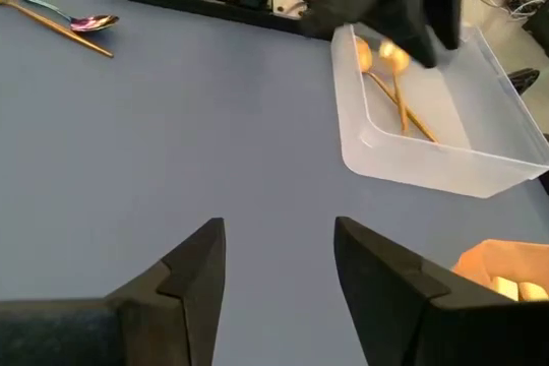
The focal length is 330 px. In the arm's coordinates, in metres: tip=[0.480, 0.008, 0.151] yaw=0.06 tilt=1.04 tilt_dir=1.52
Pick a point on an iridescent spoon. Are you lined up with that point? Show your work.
Iridescent spoon: pixel (94, 23)
Going straight down, the gripper lands at: (221, 343)
Offset right in the image ≈ -0.163 m
Offset up in the image ≈ 0.314 m
Image right, in the arm's axes = (cos(yaw), sin(yaw)) = (cos(0.06), sin(0.06)) = (0.998, 0.060)
Image up, in the arm's axes = (-sin(yaw), cos(yaw)) = (-0.060, 0.998)
Move = offset right · image right + offset up · image up = -0.163 · (0.998, 0.060) + 0.314 · (-0.060, 0.998) = (-0.182, 0.304) m
Target = tip + move = (0.480, 0.008) + (-0.182, 0.304) = (0.298, 0.312) m
Distance to move = √((-0.182)² + 0.304²) = 0.354 m
Lined up (within 0.02 m)? 0.354 ≥ 0.02, so no
